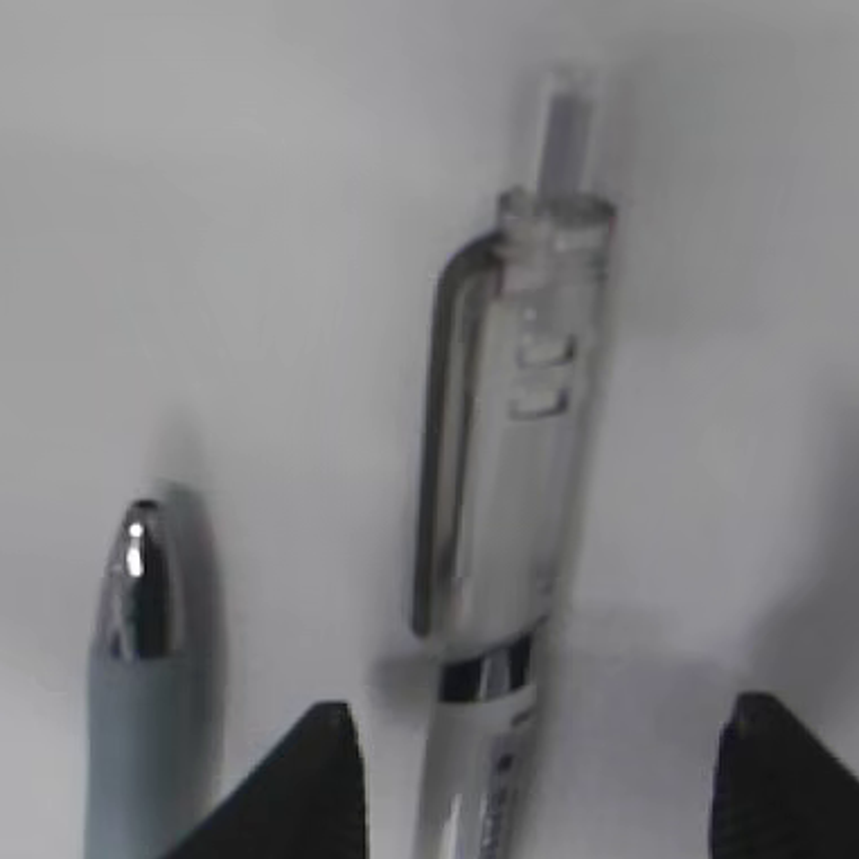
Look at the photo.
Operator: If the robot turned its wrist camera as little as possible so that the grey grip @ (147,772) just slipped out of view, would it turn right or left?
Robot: Right
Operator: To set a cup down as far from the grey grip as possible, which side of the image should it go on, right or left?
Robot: Right
